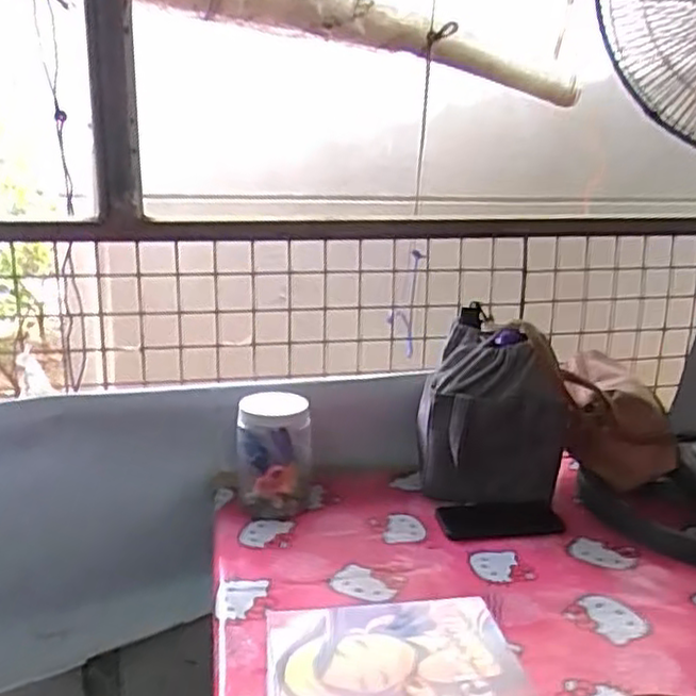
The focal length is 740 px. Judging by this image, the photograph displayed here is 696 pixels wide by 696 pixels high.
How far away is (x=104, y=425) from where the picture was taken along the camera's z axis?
42.10 inches

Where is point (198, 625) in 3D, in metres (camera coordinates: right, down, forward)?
(-0.238, 0.442, 1.174)

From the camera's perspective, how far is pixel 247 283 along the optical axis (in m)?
1.090

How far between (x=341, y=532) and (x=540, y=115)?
70.85 inches

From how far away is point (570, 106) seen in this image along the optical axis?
2325 millimetres

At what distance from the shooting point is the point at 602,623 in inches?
31.57

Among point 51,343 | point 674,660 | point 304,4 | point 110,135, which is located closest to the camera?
point 674,660

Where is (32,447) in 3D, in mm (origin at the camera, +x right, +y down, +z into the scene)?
(-448, 141, 1047)

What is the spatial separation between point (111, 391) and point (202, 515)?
23.2 centimetres

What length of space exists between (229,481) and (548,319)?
581mm

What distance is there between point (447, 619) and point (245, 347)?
577 mm

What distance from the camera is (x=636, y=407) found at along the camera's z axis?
3.479 ft

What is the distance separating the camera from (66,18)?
1.661 meters

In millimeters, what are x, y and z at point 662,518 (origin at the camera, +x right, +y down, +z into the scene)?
(444, 241, 1041)

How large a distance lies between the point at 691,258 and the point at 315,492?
75.3 centimetres

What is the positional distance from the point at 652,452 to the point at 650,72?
20.33 inches

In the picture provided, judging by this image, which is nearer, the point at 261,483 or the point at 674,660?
the point at 674,660

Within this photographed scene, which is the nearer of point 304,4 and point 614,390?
point 614,390

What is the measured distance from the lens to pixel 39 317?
41.04 inches

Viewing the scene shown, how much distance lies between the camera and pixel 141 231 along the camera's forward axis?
1.024m

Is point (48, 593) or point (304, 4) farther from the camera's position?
point (304, 4)

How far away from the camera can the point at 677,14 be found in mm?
831

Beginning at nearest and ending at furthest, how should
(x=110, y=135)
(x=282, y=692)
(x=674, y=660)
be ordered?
(x=282, y=692) < (x=674, y=660) < (x=110, y=135)
